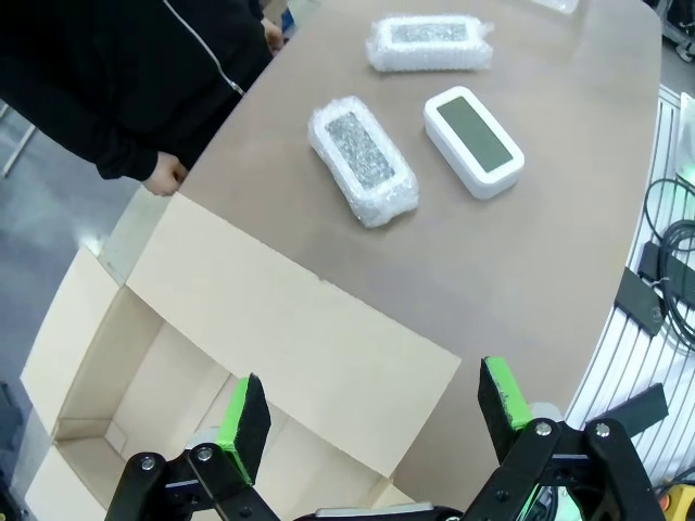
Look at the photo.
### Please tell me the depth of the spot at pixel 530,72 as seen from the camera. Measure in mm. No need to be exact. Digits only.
492

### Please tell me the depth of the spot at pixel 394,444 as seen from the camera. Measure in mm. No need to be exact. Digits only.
307

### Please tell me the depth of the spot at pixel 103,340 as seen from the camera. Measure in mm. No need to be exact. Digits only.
405

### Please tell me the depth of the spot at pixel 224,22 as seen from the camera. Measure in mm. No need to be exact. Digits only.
534

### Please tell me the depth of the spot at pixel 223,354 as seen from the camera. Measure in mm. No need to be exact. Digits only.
355

